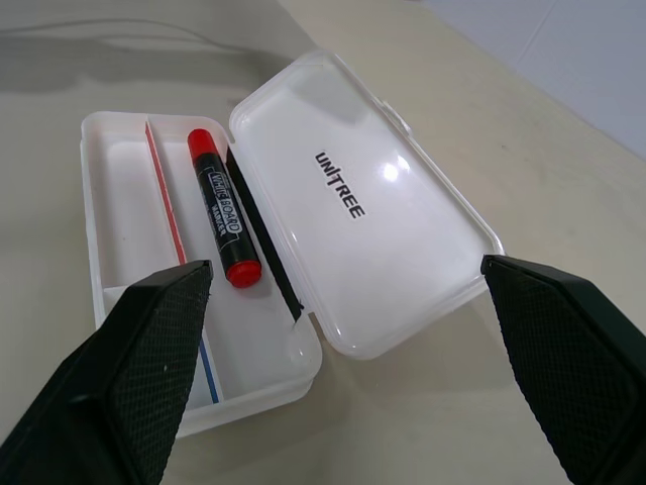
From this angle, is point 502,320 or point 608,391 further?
point 502,320

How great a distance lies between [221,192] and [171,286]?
15.7 centimetres

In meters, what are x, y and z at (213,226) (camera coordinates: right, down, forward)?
(-0.056, -0.008, 0.214)

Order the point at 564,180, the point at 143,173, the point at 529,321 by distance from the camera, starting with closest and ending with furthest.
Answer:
the point at 529,321
the point at 143,173
the point at 564,180

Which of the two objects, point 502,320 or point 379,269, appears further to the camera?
point 379,269

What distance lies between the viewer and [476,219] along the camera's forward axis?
162 mm

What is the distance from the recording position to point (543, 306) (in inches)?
3.00

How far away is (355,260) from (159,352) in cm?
11.6

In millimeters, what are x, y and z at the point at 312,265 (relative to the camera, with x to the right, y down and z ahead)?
(-2, 11, 185)

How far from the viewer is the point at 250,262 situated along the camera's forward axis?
19.9 cm

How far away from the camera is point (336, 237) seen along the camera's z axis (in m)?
0.185

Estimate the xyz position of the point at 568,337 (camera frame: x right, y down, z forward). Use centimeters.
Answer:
(4.4, 1.7, 6.8)

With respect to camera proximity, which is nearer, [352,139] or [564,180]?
[352,139]

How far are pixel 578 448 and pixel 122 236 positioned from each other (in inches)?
8.20

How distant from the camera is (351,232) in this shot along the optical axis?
183mm

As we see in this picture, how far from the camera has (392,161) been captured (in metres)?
0.191

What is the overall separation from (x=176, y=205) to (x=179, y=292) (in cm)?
16.6

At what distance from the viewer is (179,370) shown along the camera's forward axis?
80 mm

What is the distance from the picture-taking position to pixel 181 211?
23.0 centimetres

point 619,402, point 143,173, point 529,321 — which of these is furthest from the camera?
point 143,173

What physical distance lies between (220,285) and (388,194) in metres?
0.097

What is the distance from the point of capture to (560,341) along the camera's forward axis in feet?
0.231

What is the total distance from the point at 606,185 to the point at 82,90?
1.655ft
